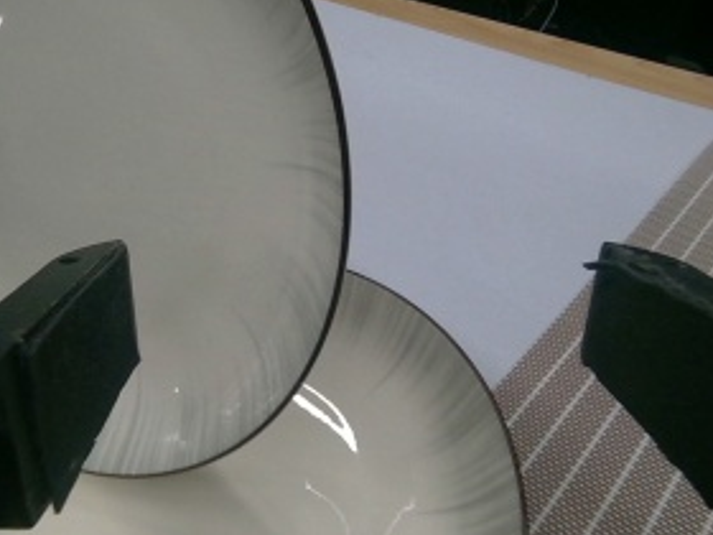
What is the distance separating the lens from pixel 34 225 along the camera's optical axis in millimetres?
166

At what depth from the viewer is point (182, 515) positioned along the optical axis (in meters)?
0.17

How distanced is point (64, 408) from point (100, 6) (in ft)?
0.37

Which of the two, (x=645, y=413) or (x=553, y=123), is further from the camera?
(x=553, y=123)

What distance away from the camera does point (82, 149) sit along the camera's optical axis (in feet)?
0.50

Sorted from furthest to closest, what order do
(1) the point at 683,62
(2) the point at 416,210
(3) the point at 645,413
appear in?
(1) the point at 683,62 > (2) the point at 416,210 > (3) the point at 645,413

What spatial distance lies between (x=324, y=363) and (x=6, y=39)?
0.14 m

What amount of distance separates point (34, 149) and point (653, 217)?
10.95 inches

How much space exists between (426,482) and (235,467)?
64 mm

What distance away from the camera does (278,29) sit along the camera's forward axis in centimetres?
11.8

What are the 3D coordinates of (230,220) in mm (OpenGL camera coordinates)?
(-33, 12, -144)

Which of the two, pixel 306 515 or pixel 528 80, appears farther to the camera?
pixel 528 80

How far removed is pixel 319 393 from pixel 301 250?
0.276 ft

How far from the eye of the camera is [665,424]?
3.35 inches

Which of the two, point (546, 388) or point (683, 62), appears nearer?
point (546, 388)

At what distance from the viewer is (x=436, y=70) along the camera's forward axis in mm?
418

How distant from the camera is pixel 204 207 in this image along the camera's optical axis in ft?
0.48

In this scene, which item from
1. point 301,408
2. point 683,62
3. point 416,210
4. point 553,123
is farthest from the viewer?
point 683,62

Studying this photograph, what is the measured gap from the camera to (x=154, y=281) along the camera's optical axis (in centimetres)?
15.7

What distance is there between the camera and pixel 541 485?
0.624ft

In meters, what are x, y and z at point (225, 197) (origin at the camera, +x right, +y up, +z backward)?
(-0.035, 0.018, -0.143)

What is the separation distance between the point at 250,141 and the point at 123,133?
1.64 inches

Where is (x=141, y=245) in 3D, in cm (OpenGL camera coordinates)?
(-6.3, 0.6, -15.6)
